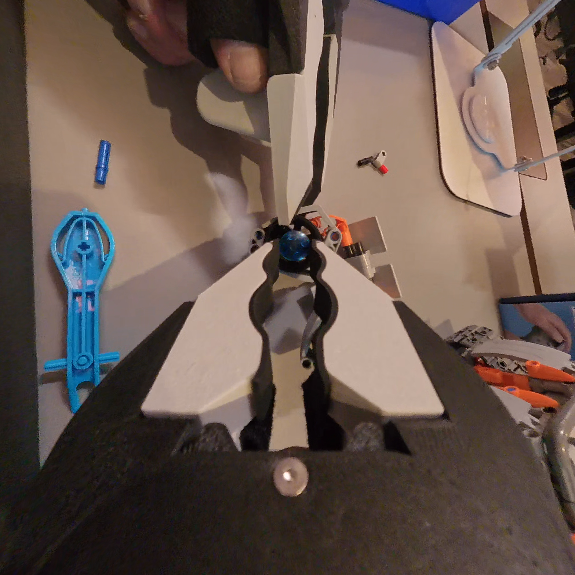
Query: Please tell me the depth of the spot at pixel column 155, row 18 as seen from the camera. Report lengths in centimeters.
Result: 14 centimetres
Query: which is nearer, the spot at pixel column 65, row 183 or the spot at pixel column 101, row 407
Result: the spot at pixel column 101, row 407
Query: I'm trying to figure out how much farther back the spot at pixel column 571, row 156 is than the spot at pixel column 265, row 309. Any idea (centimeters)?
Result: 202 centimetres
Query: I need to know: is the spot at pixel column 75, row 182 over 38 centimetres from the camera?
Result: nope
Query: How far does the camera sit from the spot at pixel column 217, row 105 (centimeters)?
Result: 14 centimetres
